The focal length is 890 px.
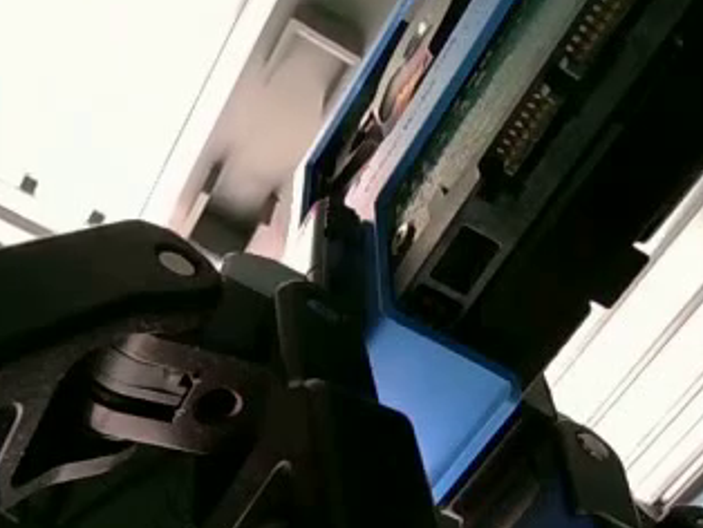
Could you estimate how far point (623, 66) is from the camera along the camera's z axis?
0.390 feet

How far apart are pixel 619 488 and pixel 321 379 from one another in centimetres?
4.8

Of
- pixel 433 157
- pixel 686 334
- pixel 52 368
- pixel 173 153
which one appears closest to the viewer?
pixel 52 368

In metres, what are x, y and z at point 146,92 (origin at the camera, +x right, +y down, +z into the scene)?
(-0.106, -0.087, 0.466)

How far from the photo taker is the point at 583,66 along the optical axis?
121 millimetres

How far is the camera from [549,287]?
129 mm

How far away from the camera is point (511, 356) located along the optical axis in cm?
13.3

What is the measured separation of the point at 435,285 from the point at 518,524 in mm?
36

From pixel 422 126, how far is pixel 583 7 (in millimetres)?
42

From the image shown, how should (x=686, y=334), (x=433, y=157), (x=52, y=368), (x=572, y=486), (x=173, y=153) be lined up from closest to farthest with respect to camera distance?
(x=52, y=368) < (x=572, y=486) < (x=433, y=157) < (x=173, y=153) < (x=686, y=334)

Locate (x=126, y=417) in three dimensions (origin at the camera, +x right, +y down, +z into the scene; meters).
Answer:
(-0.027, 0.019, 0.105)

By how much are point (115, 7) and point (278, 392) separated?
39.0cm

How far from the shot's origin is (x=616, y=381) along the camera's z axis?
53.6 centimetres

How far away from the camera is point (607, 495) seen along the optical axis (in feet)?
0.378

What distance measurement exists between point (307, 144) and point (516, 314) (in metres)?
0.347

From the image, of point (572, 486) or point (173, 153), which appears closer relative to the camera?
point (572, 486)

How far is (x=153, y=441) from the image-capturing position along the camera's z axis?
0.107m

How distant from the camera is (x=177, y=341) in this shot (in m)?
0.107

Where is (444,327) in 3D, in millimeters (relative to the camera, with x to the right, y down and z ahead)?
(14, 10, 132)

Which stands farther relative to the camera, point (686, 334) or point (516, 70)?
point (686, 334)

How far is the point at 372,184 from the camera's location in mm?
167

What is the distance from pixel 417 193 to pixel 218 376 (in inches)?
2.20

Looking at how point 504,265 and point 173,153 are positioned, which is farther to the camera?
point 173,153
